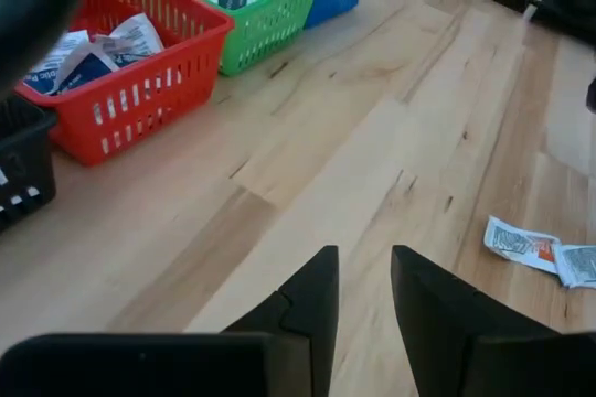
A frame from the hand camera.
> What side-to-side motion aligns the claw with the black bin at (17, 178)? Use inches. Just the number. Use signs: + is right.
-5.6
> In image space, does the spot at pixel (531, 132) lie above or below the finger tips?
above
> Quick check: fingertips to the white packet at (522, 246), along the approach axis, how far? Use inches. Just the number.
4.0
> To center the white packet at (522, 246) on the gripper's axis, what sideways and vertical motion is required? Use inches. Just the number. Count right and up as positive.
[4.2, -1.8]
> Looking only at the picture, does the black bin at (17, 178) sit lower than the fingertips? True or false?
false
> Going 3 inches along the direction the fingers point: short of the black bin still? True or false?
false
